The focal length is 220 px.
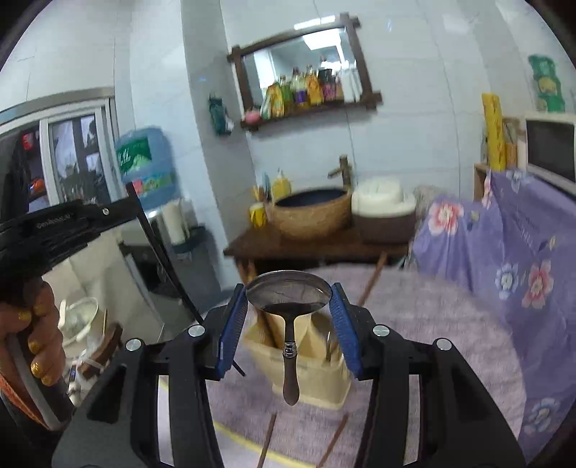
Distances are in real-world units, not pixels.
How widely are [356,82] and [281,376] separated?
1184mm

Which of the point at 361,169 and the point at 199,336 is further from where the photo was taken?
the point at 361,169

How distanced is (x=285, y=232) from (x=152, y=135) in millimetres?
767

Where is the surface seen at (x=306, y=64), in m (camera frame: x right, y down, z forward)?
(0.097, -0.907, 0.942)

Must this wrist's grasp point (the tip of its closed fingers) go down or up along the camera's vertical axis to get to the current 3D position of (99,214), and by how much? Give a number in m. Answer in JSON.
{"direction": "up", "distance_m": 0.051}

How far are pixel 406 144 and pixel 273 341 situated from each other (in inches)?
42.71

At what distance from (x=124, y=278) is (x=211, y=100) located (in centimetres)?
102.5

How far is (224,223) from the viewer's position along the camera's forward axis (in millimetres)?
1044

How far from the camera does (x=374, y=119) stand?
958mm

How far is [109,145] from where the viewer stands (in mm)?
858

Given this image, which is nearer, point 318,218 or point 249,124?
point 318,218

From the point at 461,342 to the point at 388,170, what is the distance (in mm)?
944

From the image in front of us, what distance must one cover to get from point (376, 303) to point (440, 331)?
0.583 feet

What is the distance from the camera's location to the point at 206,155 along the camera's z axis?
0.919 metres

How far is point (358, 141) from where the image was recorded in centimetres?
103.6

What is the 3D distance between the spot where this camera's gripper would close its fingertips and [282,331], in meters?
0.227

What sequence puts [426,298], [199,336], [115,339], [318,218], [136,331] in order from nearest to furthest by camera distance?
1. [199,336]
2. [426,298]
3. [115,339]
4. [318,218]
5. [136,331]

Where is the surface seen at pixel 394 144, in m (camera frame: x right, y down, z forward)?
(0.542, -0.452, 0.975)

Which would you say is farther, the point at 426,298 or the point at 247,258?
the point at 247,258

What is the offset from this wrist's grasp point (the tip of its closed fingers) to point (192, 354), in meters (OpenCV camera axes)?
(-0.035, 0.006, -0.065)

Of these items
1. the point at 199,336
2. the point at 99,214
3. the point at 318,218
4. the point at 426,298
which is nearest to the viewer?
the point at 199,336

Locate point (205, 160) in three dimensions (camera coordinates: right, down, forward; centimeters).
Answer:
(-37.7, -32.7, 91.8)

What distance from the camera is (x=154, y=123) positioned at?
3.009ft

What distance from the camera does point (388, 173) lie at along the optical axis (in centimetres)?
104.9

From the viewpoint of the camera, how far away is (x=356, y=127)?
100.8 centimetres

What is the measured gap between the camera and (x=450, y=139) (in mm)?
844

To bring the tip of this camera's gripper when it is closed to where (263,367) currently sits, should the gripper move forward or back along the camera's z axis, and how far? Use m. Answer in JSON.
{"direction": "forward", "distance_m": 0.160}
